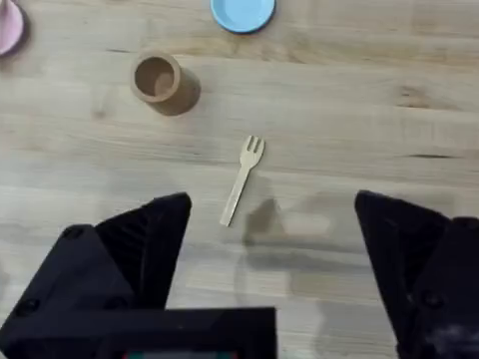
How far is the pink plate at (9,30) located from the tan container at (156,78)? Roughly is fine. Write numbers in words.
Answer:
twenty-one centimetres
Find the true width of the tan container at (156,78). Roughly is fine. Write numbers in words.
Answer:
five centimetres
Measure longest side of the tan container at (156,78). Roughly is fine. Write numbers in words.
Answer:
eight centimetres
